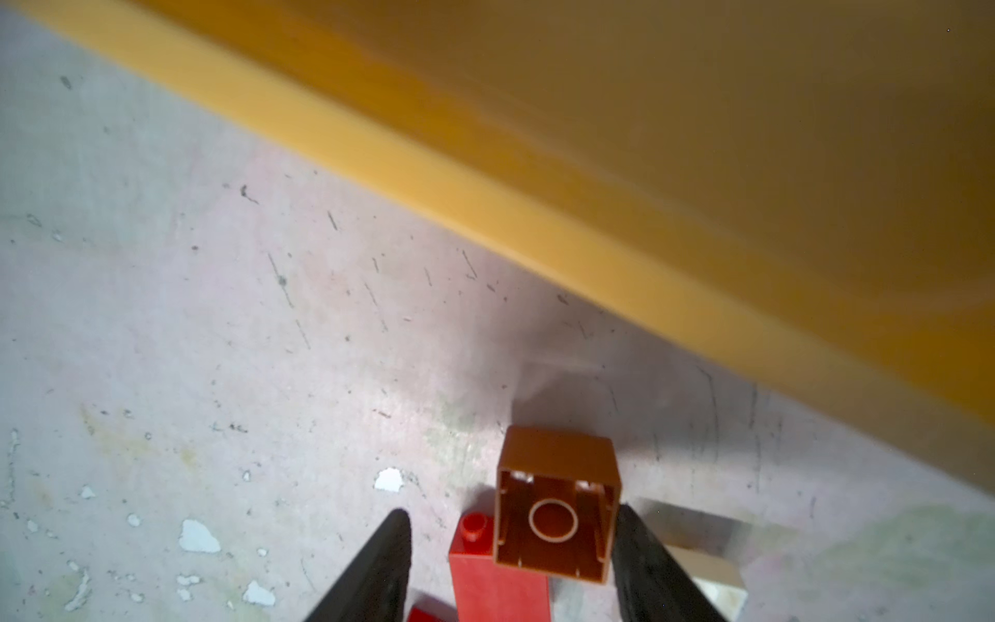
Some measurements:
how much to move the arm left or right and up or down so it lines up with the red brick seen at (494,581)
Give it in centimeters. No need to be exact. Tell me briefly.
You'd go 0 cm left and 3 cm down.
Depth estimate for the brown brick seen at (554,516), please. Give it in centimeters. No need to be exact. Tell me briefly.
10 cm, roughly.
I'm aiming for the brown brick seen at (554,516): left or right from here? Tell me briefly.
Hmm, right.
